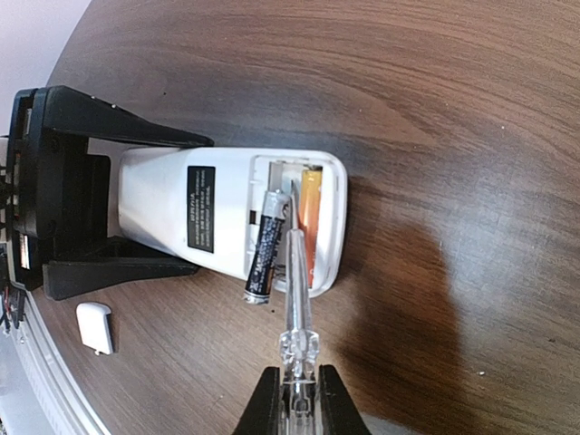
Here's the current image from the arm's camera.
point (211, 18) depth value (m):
0.187
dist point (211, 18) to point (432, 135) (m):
0.178
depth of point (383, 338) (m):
0.108
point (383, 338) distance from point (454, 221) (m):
0.051
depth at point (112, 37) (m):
0.273
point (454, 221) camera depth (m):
0.103
